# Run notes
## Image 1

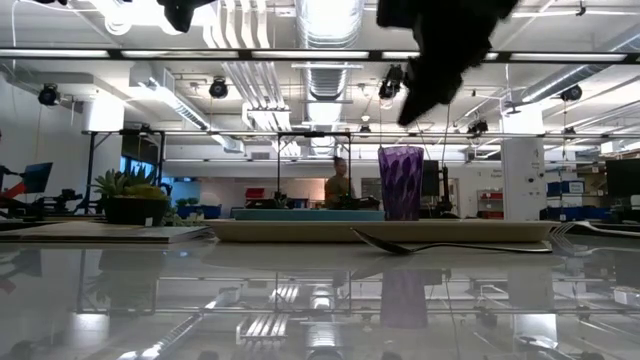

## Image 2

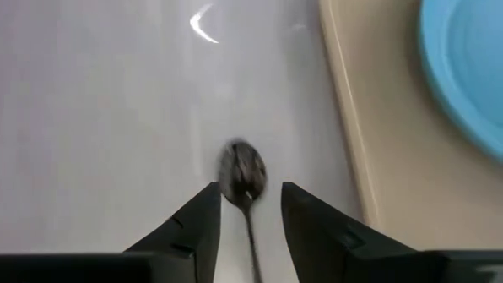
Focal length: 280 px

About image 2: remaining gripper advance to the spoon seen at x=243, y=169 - 0.117 m.
